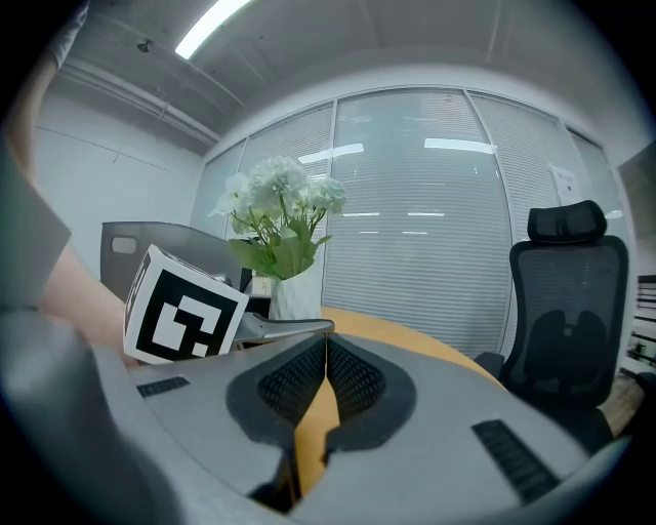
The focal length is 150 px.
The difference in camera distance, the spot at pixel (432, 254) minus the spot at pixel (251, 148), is -63.8 cm.
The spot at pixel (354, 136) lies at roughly 90.0 cm from the camera.
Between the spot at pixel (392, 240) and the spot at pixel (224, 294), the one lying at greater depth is the spot at pixel (392, 240).
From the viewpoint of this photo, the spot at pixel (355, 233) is 85.9 cm away.
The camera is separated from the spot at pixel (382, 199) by 80.9 cm.
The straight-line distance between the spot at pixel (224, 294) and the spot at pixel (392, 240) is 80.7 cm.
